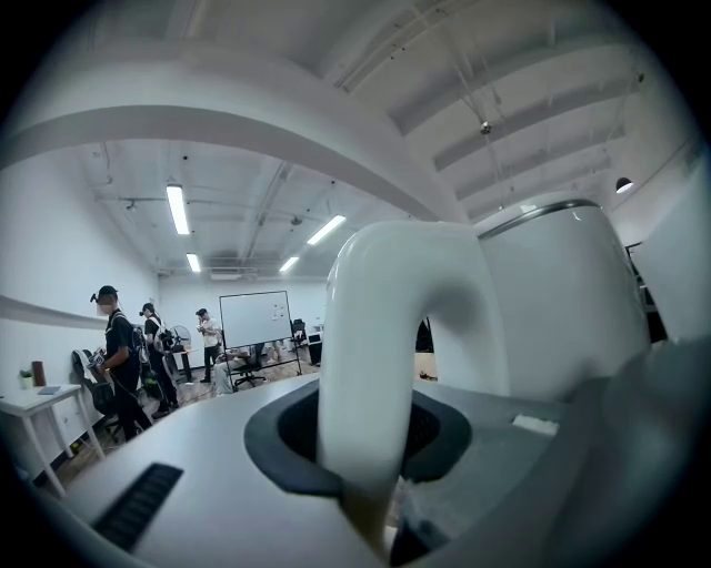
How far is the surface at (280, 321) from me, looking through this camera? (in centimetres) About 294 cm.
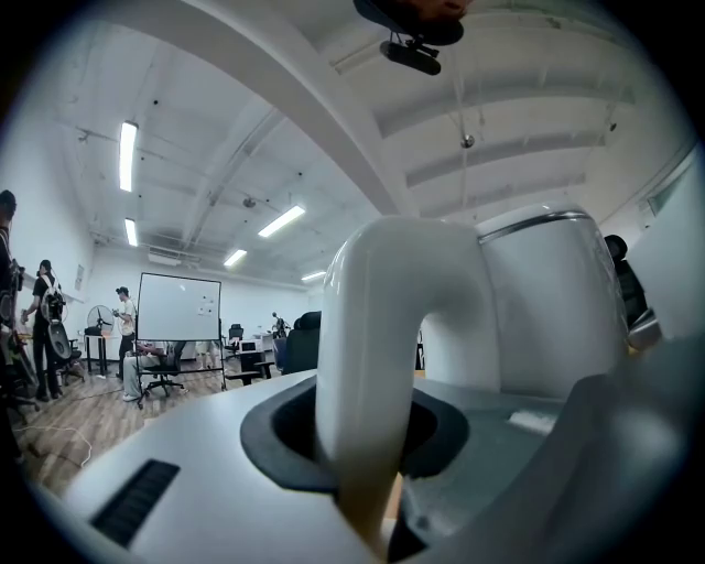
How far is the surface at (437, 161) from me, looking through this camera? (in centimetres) About 272 cm.
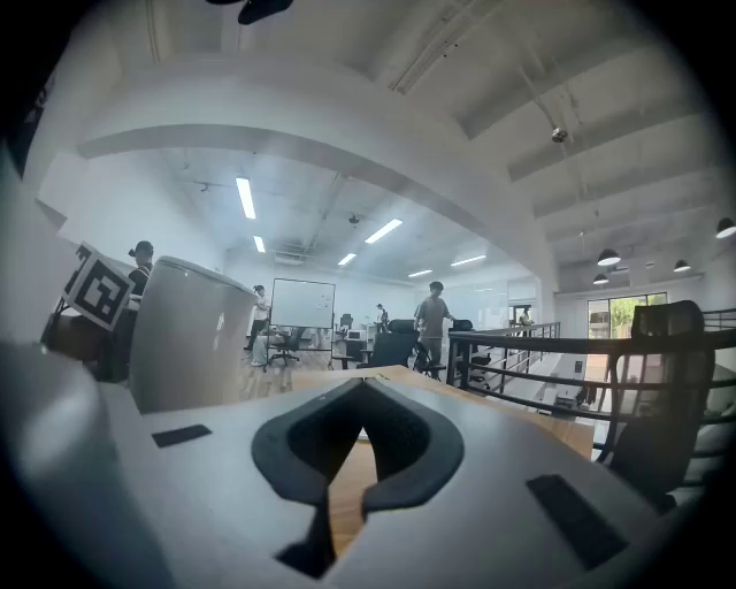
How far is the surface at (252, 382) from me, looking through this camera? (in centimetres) About 225 cm.
